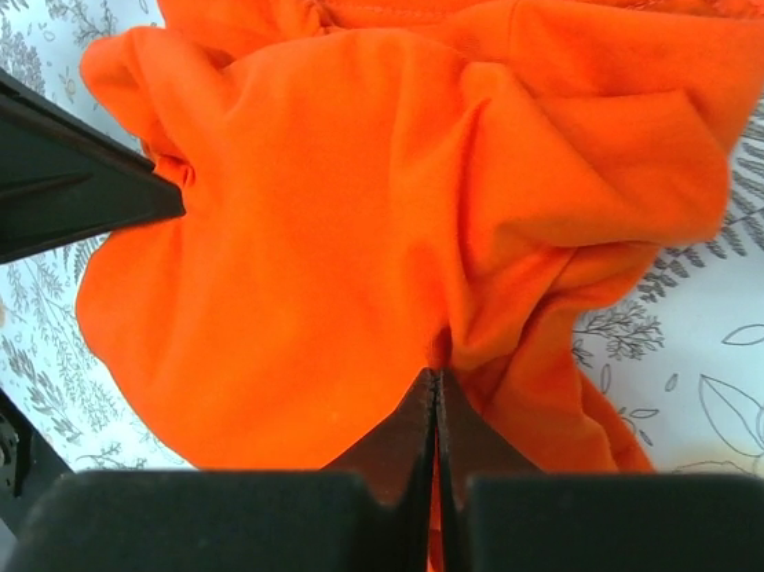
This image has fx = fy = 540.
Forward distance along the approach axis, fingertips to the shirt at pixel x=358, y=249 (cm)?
3.2 cm
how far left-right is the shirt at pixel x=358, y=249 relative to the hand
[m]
left: 0.022 m
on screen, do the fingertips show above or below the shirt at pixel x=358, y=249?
below
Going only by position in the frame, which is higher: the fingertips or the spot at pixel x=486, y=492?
the fingertips
